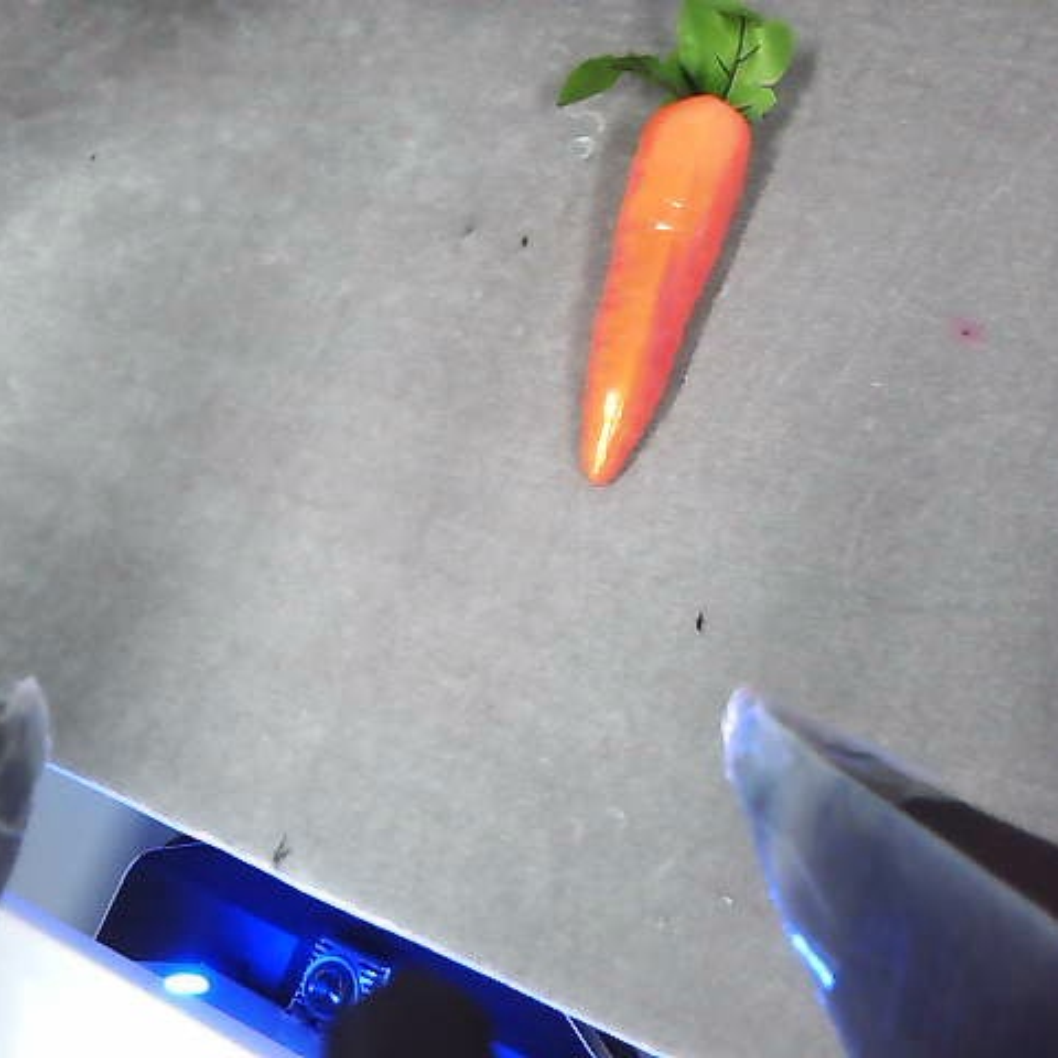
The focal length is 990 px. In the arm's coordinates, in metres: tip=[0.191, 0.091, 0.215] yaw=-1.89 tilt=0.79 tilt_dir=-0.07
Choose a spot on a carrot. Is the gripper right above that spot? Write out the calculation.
Carrot: at (662, 245)
Going straight down, the gripper lands at: (541, 844)
Error right in the picture: about 0.054 m
Error up in the picture: about 0.193 m
Picture right, in the arm's axes = (cos(yaw), sin(yaw)) = (cos(-1.89), sin(-1.89)) = (-0.314, -0.949)
Picture up, in the arm's axes = (-sin(yaw), cos(yaw)) = (0.949, -0.314)
Move = error right * picture right + error up * picture up = 0.054 * (-0.314, -0.949) + 0.193 * (0.949, -0.314) = (0.166, -0.112) m
New position = tip + move = (0.191, 0.091) + (0.166, -0.112) = (0.357, -0.021) m
Length of the move = sqrt(0.166^2 + (-0.112)^2) = 0.200 m
Lined up (within 0.02 m)? 0.200 >= 0.02, so no
